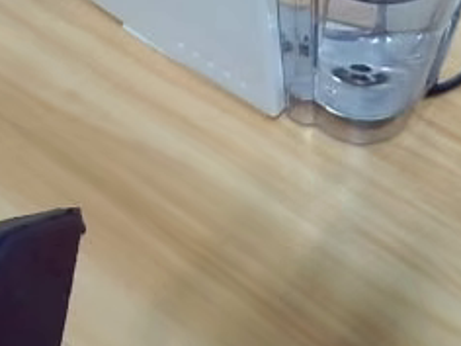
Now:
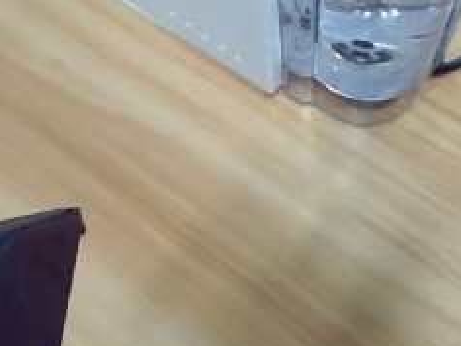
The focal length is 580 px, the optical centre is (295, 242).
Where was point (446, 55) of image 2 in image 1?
[439, 76]
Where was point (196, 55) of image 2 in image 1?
[203, 83]
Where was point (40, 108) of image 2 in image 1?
[56, 135]
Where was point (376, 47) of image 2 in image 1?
[373, 71]
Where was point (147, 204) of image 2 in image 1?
[158, 223]
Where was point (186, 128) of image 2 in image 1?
[194, 150]
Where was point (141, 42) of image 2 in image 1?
[151, 71]
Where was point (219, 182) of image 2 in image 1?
[226, 201]
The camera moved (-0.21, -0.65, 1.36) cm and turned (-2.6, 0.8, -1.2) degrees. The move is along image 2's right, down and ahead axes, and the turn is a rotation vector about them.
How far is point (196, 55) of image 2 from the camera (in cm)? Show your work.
Match in image 1: (203, 83)
Lens distortion: small
With the camera's turn undone = (203, 83) rotated by (2.6, -0.8, 1.2) degrees = (197, 52)
Parallax in y = 52 − 55 = -3 px, too small to triangulate
Depth ≈ 34.2 cm
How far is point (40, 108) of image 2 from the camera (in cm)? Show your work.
Match in image 1: (56, 135)
Lens distortion: small
With the camera's turn undone = (56, 135) rotated by (2.6, -0.8, 1.2) degrees = (47, 102)
Parallax in x = 47 − 40 = 7 px, too small to triangulate
Depth ≈ 33.0 cm
